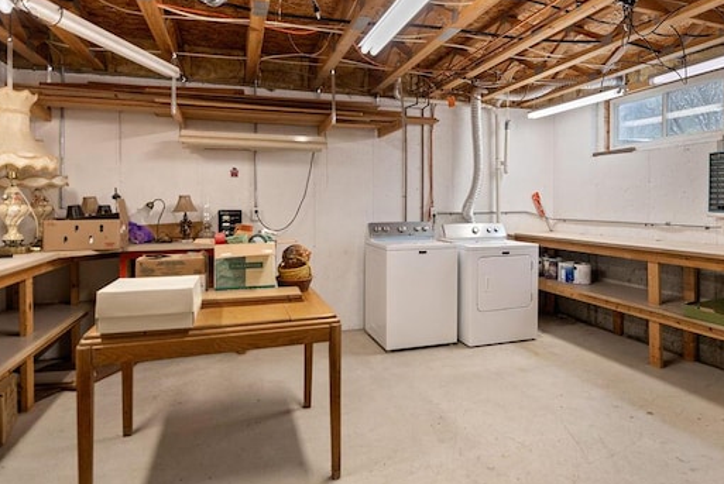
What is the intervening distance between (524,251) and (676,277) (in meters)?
1.33

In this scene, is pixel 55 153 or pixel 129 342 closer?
pixel 129 342

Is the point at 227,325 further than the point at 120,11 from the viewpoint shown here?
No

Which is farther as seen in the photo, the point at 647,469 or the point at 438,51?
the point at 438,51

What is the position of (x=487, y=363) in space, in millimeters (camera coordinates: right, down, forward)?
(1018, 975, 3623)

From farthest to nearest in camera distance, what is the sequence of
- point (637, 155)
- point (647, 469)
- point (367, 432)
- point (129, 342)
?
point (637, 155) → point (367, 432) → point (647, 469) → point (129, 342)

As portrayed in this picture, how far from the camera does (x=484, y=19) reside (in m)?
3.34

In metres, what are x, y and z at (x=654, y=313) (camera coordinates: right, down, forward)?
(2.26, 0.56, 3.36)

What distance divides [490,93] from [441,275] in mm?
1953

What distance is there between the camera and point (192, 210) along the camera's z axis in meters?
4.07

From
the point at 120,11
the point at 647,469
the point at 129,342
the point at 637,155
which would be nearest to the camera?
the point at 129,342

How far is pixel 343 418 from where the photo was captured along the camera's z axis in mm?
2742

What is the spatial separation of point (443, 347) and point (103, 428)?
8.41ft

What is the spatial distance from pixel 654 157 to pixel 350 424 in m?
3.59

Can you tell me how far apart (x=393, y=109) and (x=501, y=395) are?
3.05 meters

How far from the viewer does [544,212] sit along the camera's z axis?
532 cm

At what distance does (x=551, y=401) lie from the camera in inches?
114

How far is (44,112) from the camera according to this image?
380cm

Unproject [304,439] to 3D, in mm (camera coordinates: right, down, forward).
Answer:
(-305, 1067, 2526)

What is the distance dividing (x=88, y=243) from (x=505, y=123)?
165 inches

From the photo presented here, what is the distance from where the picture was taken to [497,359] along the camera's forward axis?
3716mm

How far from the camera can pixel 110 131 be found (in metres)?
4.08

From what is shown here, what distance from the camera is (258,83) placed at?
4396 millimetres
